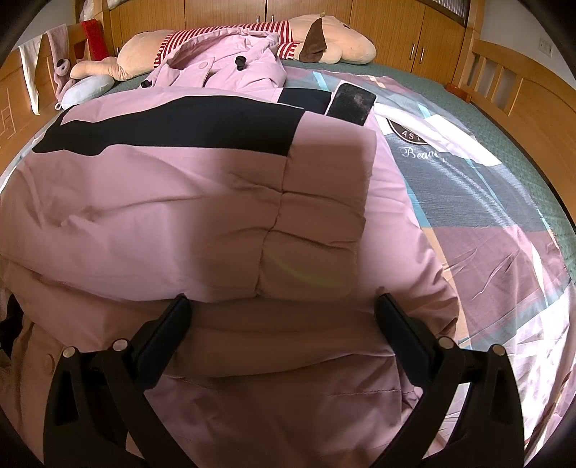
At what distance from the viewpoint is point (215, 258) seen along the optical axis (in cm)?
9.7

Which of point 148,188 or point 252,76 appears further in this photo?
point 252,76

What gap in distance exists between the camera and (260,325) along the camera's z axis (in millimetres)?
99

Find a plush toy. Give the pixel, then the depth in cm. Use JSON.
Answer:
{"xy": [324, 47], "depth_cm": 51.2}

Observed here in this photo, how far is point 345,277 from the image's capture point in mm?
102

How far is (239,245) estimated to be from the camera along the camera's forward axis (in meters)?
0.099

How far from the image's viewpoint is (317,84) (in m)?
0.370

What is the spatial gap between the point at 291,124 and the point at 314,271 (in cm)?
7.6

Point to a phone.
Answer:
[351, 102]

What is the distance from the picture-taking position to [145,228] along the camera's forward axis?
0.312ft

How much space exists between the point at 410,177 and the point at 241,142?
184 mm

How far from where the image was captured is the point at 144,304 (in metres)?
0.098

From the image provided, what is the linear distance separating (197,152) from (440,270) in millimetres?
152

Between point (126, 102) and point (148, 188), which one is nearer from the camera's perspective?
point (148, 188)

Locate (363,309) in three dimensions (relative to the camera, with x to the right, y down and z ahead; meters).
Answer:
(0.039, 0.038, 0.104)

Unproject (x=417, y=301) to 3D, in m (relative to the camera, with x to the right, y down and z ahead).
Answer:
(0.072, 0.036, 0.101)

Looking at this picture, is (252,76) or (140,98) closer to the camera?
(140,98)

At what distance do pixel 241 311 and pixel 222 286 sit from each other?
15mm

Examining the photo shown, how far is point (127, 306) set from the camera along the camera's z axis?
9.5cm
